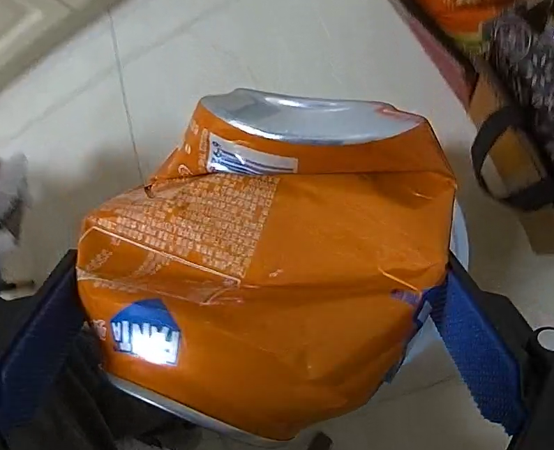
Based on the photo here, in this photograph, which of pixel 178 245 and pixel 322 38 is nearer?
pixel 178 245

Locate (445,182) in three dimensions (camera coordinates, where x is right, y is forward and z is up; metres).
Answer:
(0.046, 0.111, 0.010)

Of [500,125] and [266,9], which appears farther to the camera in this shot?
[266,9]

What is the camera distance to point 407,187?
10.8cm

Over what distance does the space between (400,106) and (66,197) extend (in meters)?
0.707

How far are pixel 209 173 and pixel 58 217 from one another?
890mm

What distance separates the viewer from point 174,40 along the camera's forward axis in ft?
2.637

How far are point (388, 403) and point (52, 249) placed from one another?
0.745 m

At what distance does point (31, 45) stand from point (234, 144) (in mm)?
1038

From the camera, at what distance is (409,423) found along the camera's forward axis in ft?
2.097

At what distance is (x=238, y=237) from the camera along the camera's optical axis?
98 mm

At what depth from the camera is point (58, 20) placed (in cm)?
81.5

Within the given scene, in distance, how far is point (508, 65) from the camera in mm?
361

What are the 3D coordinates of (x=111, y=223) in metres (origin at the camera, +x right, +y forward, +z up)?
(-0.042, 0.104, -0.001)

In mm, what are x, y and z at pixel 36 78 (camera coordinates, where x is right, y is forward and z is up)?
(-619, 934, 351)

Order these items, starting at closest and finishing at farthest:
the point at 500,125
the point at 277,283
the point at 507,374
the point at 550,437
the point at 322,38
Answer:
1. the point at 550,437
2. the point at 507,374
3. the point at 277,283
4. the point at 500,125
5. the point at 322,38

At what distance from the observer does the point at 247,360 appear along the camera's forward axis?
0.085 m

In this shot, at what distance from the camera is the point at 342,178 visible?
10.5 centimetres

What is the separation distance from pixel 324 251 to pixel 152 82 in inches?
32.13

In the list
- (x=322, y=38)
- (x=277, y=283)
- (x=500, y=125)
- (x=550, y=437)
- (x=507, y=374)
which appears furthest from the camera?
(x=322, y=38)

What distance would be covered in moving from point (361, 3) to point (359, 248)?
0.723 meters

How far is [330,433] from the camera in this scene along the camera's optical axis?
677mm

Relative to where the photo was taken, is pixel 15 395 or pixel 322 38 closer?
pixel 15 395
